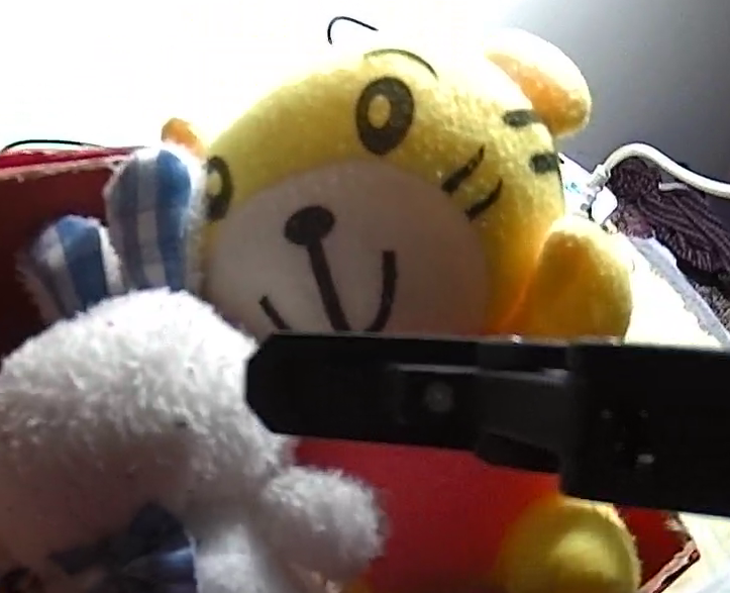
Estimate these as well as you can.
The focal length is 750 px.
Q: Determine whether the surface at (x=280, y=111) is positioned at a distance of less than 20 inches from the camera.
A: Yes
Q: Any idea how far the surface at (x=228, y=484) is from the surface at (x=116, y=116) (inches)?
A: About 17.1 inches
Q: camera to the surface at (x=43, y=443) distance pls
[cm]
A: About 14.3 centimeters
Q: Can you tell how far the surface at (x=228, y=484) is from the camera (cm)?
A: About 15.0 centimeters
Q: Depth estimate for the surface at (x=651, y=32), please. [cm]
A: About 100.0 centimeters
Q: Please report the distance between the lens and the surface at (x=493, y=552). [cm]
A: About 18.0 centimeters
